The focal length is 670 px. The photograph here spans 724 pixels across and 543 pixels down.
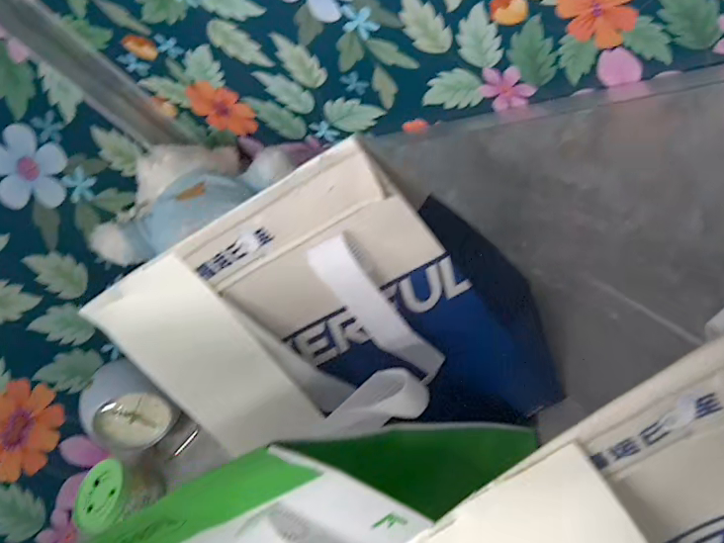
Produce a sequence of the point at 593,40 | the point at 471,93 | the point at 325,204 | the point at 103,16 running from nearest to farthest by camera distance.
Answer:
the point at 325,204, the point at 593,40, the point at 471,93, the point at 103,16

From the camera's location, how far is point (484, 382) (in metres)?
0.47

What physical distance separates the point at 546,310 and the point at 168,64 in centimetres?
53.0

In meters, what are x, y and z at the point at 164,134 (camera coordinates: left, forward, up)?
(0.236, 0.934, 0.158)

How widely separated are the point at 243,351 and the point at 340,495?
0.14 m

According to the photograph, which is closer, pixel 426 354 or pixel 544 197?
pixel 426 354

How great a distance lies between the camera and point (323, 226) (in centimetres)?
38.2

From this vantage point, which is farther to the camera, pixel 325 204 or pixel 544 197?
pixel 544 197

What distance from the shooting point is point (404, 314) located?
0.42m

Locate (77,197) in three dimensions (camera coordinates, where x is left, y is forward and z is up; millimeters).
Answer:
(320, 878, 76)

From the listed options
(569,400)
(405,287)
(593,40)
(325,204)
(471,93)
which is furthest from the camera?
(471,93)

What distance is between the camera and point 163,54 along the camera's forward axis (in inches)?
32.83

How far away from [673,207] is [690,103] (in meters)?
0.10

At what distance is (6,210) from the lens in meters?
0.82

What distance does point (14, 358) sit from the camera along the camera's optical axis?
0.82m

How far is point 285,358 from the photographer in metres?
0.43

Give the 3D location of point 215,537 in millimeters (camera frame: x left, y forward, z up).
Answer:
(68, 336, -122)

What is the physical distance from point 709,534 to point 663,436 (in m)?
0.06

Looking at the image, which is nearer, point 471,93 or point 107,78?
point 471,93

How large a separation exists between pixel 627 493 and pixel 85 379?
2.559 feet

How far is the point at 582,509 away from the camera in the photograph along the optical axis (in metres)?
0.21

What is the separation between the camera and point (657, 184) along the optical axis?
546 mm

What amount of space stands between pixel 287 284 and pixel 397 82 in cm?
39.3
